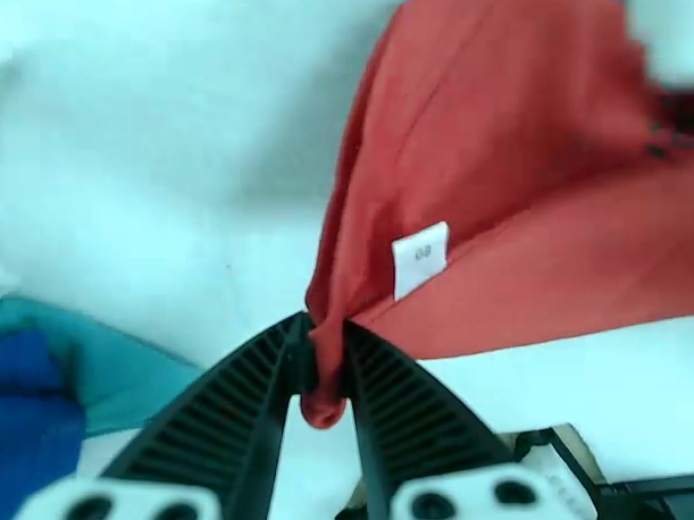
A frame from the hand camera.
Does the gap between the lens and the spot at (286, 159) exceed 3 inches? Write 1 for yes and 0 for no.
1
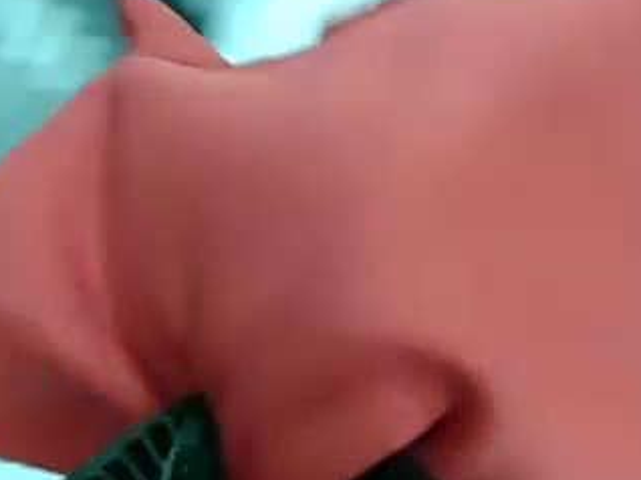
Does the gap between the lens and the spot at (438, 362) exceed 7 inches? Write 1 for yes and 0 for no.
0
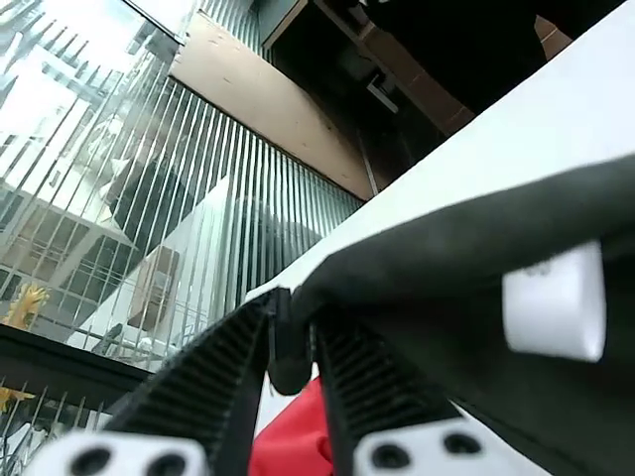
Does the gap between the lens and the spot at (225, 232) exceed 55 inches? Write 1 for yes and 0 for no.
0
